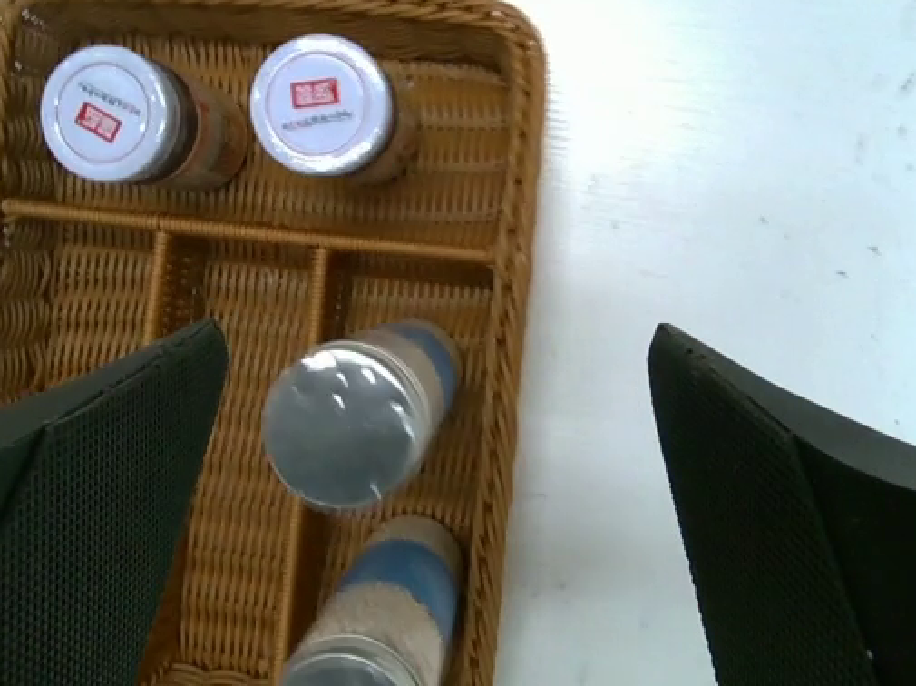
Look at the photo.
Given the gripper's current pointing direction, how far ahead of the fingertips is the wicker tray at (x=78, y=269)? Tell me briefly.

7.0 inches or so.

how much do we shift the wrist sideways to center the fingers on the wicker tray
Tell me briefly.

Looks like 8.8 inches left.

